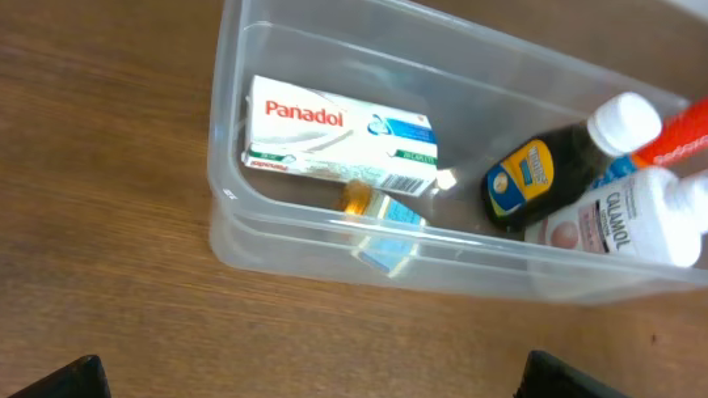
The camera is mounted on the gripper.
### Wrist camera view: which way, up or down, to aim the gripper at the container near (350, 42)?
up

### Relative to my gripper, is the small bottle near (546, 173) on the left or the right?
right

### Which direction, up or down in its own view, must the hand go to point right at the white carton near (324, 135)?
up

### how much do we shift the wrist sideways to center the fingers on the container near (350, 42)
Round it. Spell it out.
right: two centimetres

### Project the fingertip-to-container near (350, 42) vector onto the approach axis: how long is it? Round it. Spell it out.
nineteen centimetres

